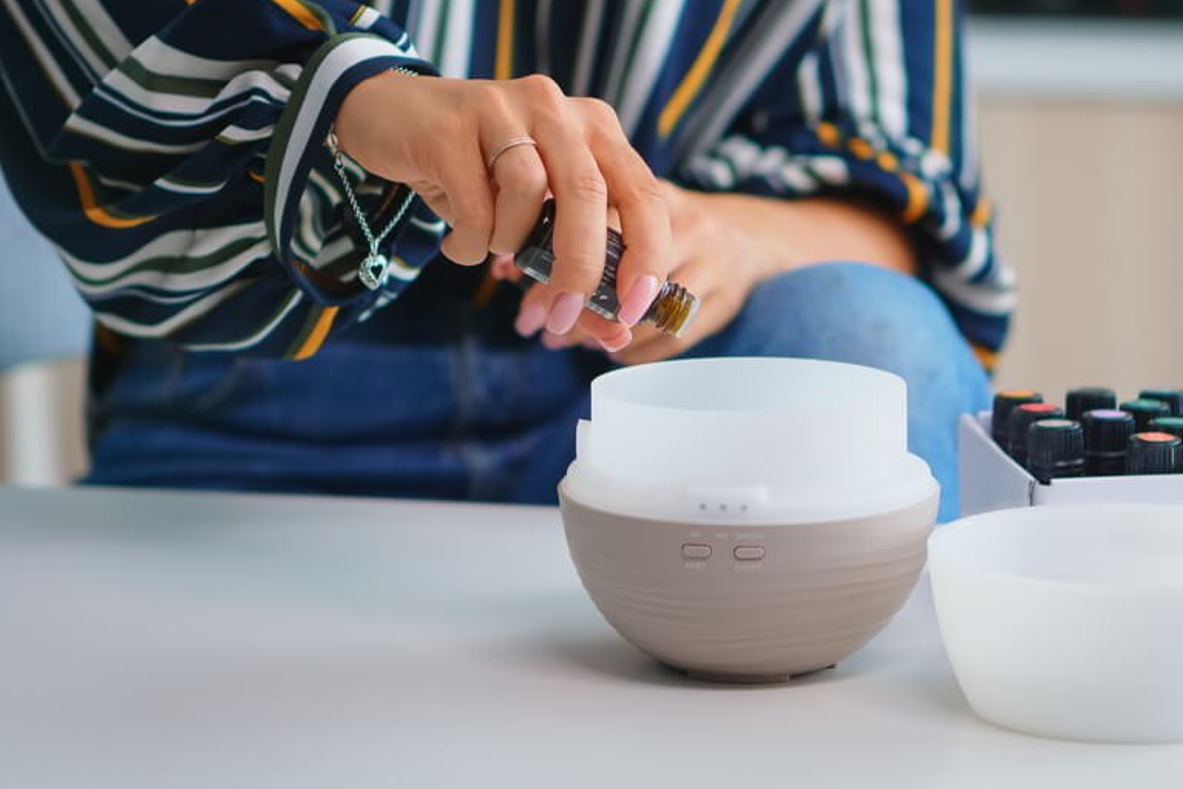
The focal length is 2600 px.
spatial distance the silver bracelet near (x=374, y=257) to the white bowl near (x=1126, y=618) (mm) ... 379
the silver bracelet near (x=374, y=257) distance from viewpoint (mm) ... 1084
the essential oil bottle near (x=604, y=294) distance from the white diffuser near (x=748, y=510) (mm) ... 116
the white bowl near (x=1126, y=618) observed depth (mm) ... 859
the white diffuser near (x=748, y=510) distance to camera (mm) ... 899
